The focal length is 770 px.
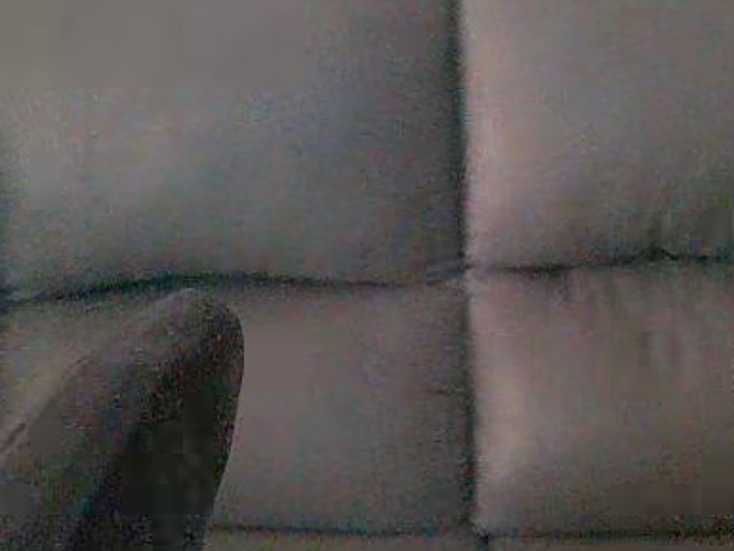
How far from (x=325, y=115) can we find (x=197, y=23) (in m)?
0.152

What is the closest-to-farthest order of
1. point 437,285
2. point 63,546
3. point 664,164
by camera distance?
point 63,546
point 664,164
point 437,285

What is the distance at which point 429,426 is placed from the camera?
0.777 m

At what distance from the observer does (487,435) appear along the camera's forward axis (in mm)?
771

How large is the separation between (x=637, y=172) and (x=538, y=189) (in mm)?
93

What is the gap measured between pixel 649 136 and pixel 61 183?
0.582 metres

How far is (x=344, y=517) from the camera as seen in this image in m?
0.779

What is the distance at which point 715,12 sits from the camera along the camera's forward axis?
2.205 ft

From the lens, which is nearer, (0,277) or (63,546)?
(63,546)

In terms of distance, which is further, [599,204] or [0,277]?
[0,277]

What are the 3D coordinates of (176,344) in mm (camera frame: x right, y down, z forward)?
(-20, 7, 84)

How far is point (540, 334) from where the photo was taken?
2.484 ft

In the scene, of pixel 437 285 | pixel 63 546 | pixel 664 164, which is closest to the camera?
pixel 63 546

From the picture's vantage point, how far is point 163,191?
787 mm

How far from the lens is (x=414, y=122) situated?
750 millimetres

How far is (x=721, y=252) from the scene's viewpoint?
2.420 feet

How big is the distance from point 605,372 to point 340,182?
1.043 ft

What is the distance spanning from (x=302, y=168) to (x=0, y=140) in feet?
1.064

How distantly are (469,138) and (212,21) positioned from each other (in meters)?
0.271

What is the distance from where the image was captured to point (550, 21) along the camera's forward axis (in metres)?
0.705

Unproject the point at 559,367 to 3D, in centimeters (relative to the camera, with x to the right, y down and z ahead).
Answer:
(19.0, 9.1, 74.5)

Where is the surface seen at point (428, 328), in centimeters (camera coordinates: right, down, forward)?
(6.4, 5.6, 78.9)

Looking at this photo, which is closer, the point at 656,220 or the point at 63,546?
the point at 63,546
